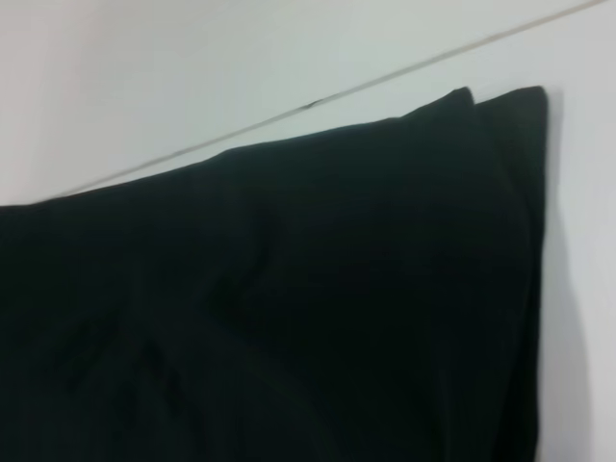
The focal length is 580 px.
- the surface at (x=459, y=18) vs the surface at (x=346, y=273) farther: The surface at (x=459, y=18)
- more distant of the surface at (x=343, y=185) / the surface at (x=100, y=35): The surface at (x=100, y=35)
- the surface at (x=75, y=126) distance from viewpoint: 21 inches
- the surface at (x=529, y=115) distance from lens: 11 inches
